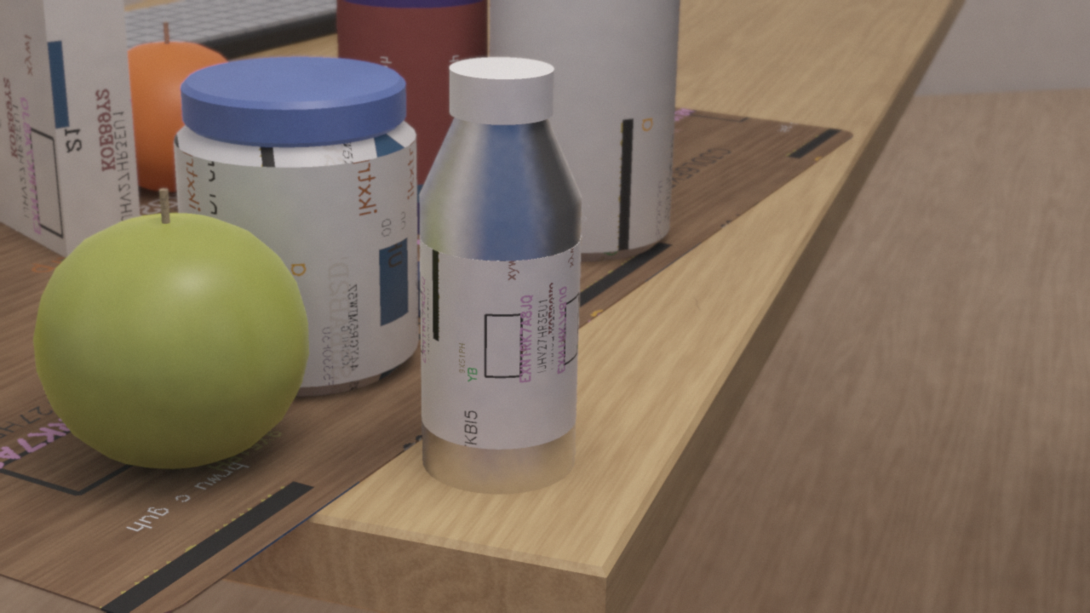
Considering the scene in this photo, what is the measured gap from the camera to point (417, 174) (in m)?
0.692

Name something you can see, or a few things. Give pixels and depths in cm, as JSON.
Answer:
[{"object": "bottle", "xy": [500, 286], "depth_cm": 44.5}]

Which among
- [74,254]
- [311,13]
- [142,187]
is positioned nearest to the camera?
[74,254]

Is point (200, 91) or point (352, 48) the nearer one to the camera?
point (200, 91)

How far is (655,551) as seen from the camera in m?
0.484

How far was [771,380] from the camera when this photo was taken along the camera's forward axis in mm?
2405

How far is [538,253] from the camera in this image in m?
0.445

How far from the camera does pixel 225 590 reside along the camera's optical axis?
1800 mm

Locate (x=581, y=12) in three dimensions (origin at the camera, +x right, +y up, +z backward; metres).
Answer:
(0.015, 0.118, -0.627)

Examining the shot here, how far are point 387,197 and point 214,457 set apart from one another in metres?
0.108

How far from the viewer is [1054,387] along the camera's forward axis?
240.0 centimetres

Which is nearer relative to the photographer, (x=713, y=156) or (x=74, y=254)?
(x=74, y=254)

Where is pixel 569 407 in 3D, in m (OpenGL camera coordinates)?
(0.007, -0.031, -0.473)

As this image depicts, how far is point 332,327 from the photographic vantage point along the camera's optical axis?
0.520 meters

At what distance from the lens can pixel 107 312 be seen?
439 millimetres

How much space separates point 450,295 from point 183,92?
0.426 ft

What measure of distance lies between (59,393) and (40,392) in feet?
0.285

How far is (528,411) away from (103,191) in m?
0.283
